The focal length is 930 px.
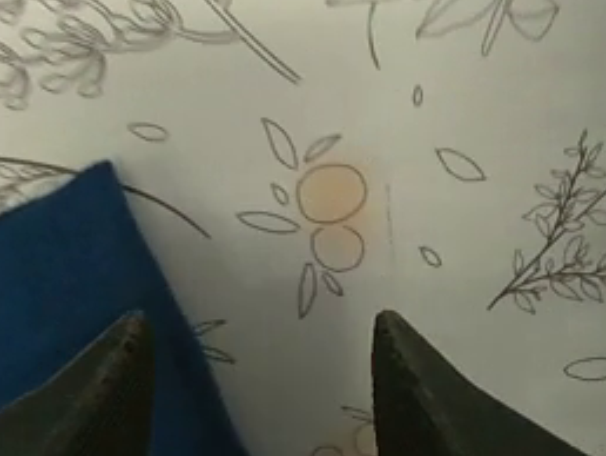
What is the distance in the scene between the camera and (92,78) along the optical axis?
168 mm

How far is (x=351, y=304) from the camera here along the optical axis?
6.77 inches

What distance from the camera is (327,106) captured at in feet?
0.558

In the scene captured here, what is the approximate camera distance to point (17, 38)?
0.168 metres

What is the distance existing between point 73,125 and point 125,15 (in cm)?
2.2

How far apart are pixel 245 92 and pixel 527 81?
0.052m

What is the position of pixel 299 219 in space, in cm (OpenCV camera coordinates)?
(-0.1, -0.2, 17.1)

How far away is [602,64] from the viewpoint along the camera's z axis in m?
0.172

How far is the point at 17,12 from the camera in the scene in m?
0.167

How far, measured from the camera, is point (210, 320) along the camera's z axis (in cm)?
17.1

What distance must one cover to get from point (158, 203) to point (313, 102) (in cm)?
3.4

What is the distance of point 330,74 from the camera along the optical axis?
170 millimetres

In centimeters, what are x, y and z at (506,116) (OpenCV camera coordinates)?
(3.7, -2.1, 17.1)

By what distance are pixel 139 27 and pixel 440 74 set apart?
0.184 feet

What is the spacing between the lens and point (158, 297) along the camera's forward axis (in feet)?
0.556

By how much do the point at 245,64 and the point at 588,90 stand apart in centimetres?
6.3

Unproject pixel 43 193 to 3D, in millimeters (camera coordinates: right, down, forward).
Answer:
(-48, -6, 169)
